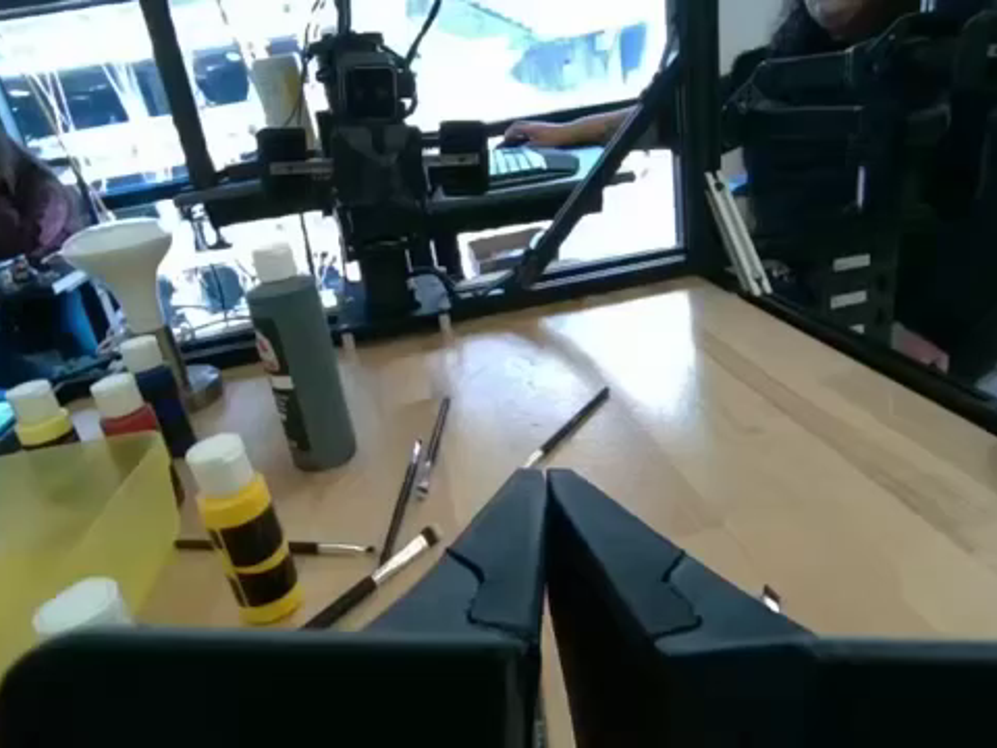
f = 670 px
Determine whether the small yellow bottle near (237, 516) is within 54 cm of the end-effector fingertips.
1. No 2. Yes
2. Yes
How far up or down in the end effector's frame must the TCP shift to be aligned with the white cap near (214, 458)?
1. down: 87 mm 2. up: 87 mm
1. down: 87 mm
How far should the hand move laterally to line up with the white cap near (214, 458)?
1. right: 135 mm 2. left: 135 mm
2. left: 135 mm
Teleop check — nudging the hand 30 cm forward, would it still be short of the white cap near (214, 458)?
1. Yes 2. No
2. No
